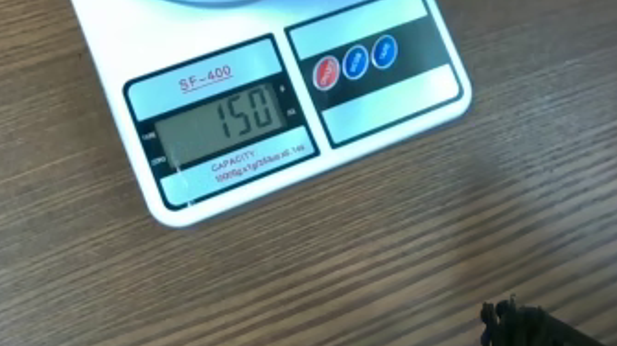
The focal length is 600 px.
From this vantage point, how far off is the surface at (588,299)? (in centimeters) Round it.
Depth: 29 cm.
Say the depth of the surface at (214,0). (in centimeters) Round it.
I'd say 24 cm.
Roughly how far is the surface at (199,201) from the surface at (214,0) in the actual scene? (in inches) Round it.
Looks like 3 in.
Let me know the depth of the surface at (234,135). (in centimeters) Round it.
About 24 cm from the camera.
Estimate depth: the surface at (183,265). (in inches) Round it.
Estimated at 10 in.
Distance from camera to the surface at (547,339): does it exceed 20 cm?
no
